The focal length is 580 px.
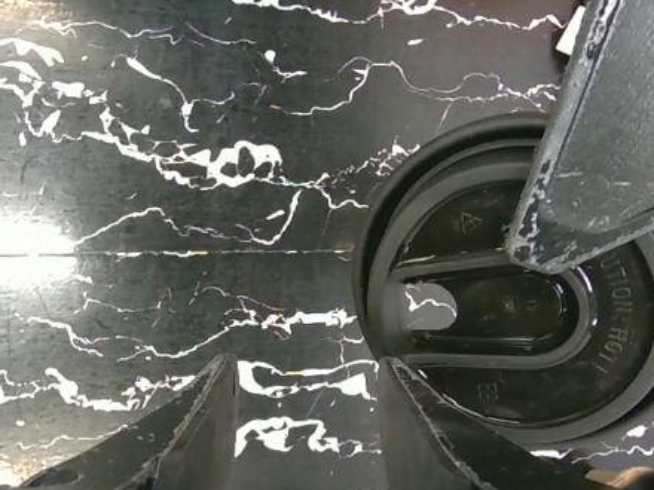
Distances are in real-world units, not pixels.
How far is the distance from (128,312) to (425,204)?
0.736ft

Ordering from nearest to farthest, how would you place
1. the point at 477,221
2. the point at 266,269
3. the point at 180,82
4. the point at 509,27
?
the point at 477,221 → the point at 180,82 → the point at 266,269 → the point at 509,27

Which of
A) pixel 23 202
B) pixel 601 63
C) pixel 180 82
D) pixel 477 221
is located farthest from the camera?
pixel 180 82

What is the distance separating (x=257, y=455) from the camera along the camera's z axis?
0.360 metres

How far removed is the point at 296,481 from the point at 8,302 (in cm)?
20.7

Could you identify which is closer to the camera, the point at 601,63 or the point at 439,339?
the point at 601,63

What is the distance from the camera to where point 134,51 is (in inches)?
12.41

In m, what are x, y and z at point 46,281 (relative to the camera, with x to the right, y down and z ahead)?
(-0.150, 0.020, 0.307)

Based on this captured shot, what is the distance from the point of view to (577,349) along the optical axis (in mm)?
146

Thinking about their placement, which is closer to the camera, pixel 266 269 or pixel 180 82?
pixel 180 82

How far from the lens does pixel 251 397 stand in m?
0.355

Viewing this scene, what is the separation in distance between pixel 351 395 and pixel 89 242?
0.189 meters

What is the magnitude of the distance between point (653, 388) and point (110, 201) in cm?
27.1

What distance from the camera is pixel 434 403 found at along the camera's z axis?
107mm

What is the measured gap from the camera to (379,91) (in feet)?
1.214

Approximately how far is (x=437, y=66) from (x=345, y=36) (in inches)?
2.58

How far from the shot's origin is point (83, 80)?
307 mm

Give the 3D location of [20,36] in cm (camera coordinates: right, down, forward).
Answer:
(-15.4, -10.4, 29.5)

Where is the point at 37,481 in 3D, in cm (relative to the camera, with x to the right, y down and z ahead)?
(-3.8, 3.1, 7.3)

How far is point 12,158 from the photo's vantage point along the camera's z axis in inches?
11.70

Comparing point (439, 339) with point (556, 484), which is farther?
point (439, 339)

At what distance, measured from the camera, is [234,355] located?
1.144 feet

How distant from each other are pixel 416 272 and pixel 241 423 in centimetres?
23.9
